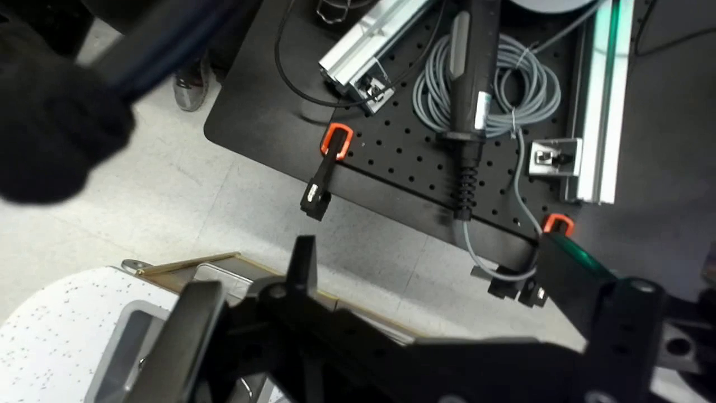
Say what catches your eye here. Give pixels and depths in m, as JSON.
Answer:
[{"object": "sink", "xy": [131, 336], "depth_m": 0.644}]

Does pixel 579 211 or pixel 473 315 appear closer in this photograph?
pixel 579 211

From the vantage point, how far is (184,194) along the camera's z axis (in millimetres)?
1235

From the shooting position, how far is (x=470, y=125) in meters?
0.442

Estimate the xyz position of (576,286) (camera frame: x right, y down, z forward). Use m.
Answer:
(0.072, 0.028, 0.134)

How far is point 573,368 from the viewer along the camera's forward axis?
80 mm

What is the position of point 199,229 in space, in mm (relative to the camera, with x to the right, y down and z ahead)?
(-470, 80, 1223)

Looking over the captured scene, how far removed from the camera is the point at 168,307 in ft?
2.055

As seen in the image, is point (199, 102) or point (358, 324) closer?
point (358, 324)

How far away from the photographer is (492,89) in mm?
452

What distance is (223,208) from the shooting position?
1.226m

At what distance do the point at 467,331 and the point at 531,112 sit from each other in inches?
33.30

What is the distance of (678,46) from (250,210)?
40.69 inches

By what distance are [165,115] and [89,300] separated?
78.0cm

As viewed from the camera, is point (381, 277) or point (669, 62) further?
point (381, 277)

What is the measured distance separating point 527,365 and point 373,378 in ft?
0.117

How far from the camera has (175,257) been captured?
1.216 m

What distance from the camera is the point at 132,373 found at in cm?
67.3
